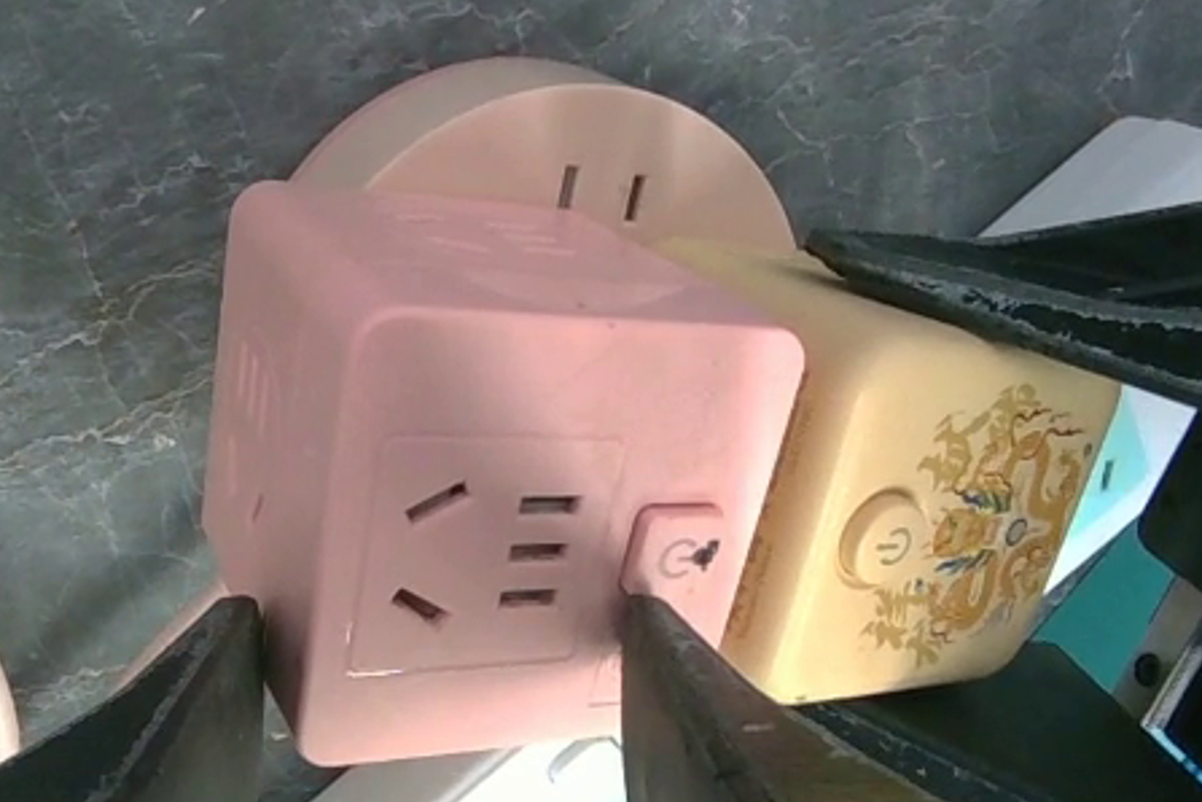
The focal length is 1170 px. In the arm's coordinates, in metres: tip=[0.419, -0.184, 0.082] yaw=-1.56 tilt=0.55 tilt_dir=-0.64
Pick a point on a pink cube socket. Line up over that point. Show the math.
Pink cube socket: at (493, 501)
Spot straight below the gripper: (438, 622)
Gap right in the image ≈ 0.004 m
Gap up in the image ≈ 0.022 m
Image right, in the arm's axes = (cos(yaw), sin(yaw)) = (cos(-1.56), sin(-1.56)) = (0.011, -1.000)
Image up, in the arm's axes = (-sin(yaw), cos(yaw)) = (1.000, 0.011)
Move = gap right × image right + gap up × image up = 0.004 × (0.011, -1.000) + 0.022 × (1.000, 0.011) = (0.022, -0.004) m
Target = tip + move = (0.419, -0.184) + (0.022, -0.004) = (0.441, -0.188) m
Length of the move = √(0.022² + (-0.004)²) = 0.022 m
Lined up to begin with (within 0.02 m)? 0.022 ≥ 0.02, so no
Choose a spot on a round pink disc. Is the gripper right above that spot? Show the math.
Round pink disc: at (560, 138)
Spot straight below the gripper: (438, 622)
Gap right in the image ≈ 0.040 m
Gap up in the image ≈ 0.050 m
Image right, in the arm's axes = (cos(yaw), sin(yaw)) = (cos(-1.56), sin(-1.56)) = (0.011, -1.000)
Image up, in the arm's axes = (-sin(yaw), cos(yaw)) = (1.000, 0.011)
Move = gap right × image right + gap up × image up = 0.040 × (0.011, -1.000) + 0.050 × (1.000, 0.011) = (0.050, -0.039) m
Target = tip + move = (0.419, -0.184) + (0.050, -0.039) = (0.469, -0.223) m
Length of the move = √(0.050² + (-0.039)²) = 0.063 m
Lined up (within 0.02 m)? 0.063 ≥ 0.02, so no
